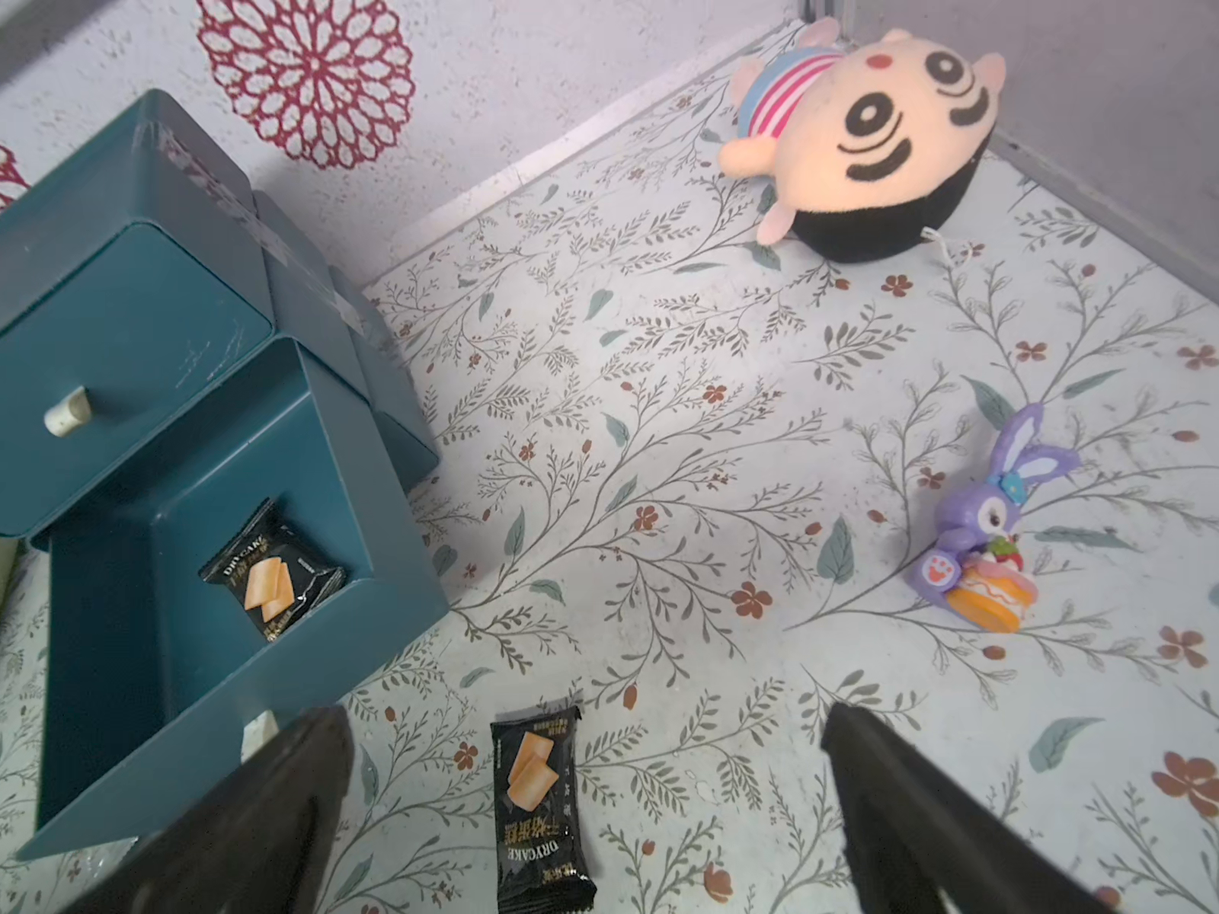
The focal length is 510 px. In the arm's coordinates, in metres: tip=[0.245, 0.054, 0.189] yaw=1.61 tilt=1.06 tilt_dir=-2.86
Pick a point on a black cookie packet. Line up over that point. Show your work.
Black cookie packet: at (543, 883)
Where the gripper would land: (745, 766)
Error right in the image: about -0.096 m
Error up in the image: about -0.044 m
Image right, in the arm's axes = (cos(yaw), sin(yaw)) = (cos(1.61), sin(1.61)) = (-0.039, 0.999)
Image up, in the arm's axes = (-sin(yaw), cos(yaw)) = (-0.999, -0.039)
Move = error right * image right + error up * image up = -0.096 * (-0.039, 0.999) + (-0.044) * (-0.999, -0.039) = (0.048, -0.094) m
New position = tip + move = (0.245, 0.054) + (0.048, -0.094) = (0.293, -0.040) m
Length of the move = sqrt(0.048^2 + (-0.094)^2) = 0.106 m
Lined up before the move (within 0.02 m)? 0.106 >= 0.02, so no
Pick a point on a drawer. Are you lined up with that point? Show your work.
Drawer: at (142, 328)
Where the gripper would land: (745, 766)
Error right in the image: about -0.229 m
Error up in the image: about 0.165 m
Image right, in the arm's axes = (cos(yaw), sin(yaw)) = (cos(1.61), sin(1.61)) = (-0.039, 0.999)
Image up, in the arm's axes = (-sin(yaw), cos(yaw)) = (-0.999, -0.039)
Move = error right * image right + error up * image up = -0.229 * (-0.039, 0.999) + 0.165 * (-0.999, -0.039) = (-0.156, -0.235) m
New position = tip + move = (0.245, 0.054) + (-0.156, -0.235) = (0.089, -0.181) m
Length of the move = sqrt((-0.156)^2 + (-0.235)^2) = 0.282 m
Lined up (within 0.02 m)? 0.282 >= 0.02, so no
